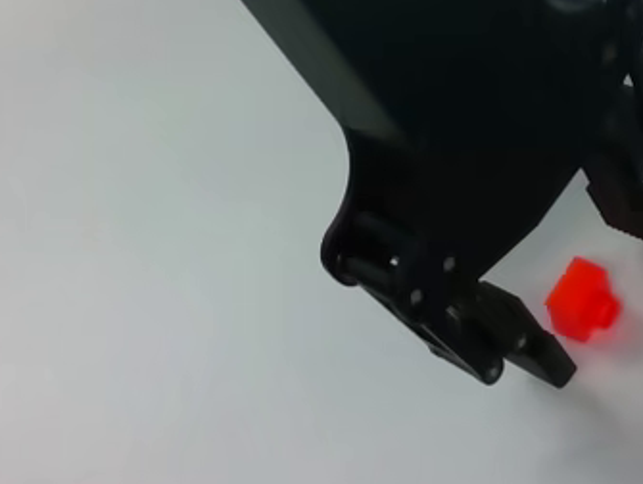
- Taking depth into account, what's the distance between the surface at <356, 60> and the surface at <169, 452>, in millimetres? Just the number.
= 167
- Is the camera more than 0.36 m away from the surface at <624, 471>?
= no
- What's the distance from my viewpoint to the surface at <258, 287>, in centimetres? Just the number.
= 34.4
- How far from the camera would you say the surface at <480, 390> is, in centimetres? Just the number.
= 30.2
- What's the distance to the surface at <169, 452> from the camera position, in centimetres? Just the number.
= 32.5
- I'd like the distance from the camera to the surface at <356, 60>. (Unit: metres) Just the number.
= 0.190
